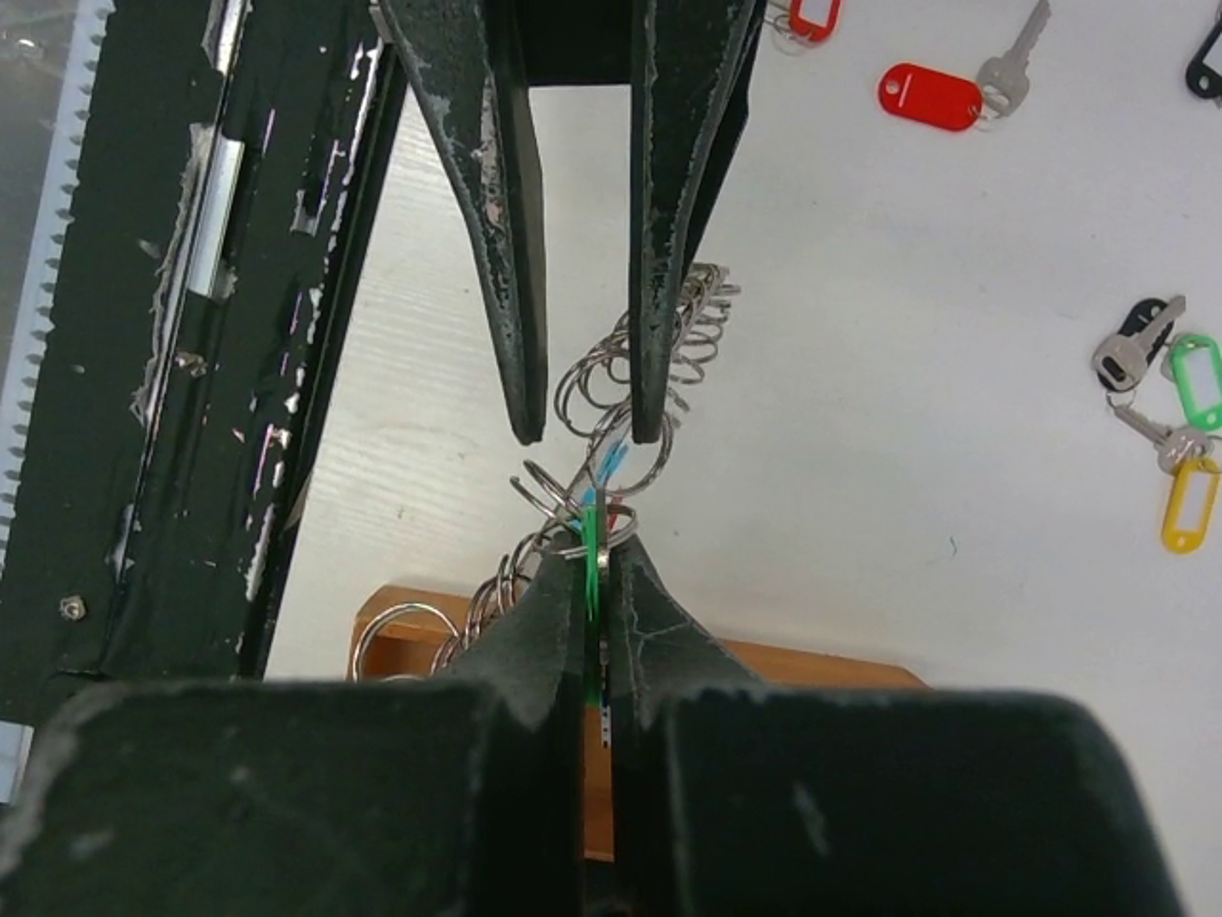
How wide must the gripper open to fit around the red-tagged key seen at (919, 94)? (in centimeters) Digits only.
2

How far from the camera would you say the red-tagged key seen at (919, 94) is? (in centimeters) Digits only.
34

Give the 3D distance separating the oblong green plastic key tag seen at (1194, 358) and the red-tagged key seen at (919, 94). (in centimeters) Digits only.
19

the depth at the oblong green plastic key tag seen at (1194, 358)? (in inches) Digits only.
14

